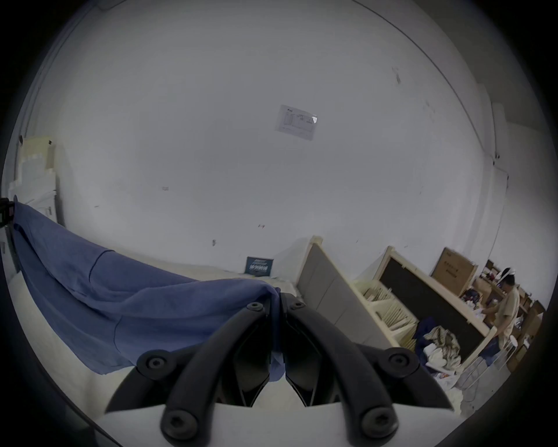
* **farther object (the spot at 313,326 | the spot at 173,162):** the spot at 173,162
* **the spot at 218,232 camera distance:** 0.944 m
* **the spot at 199,214 depth value:** 0.888 m
* **the spot at 351,208 depth (from camera):** 1.064 m
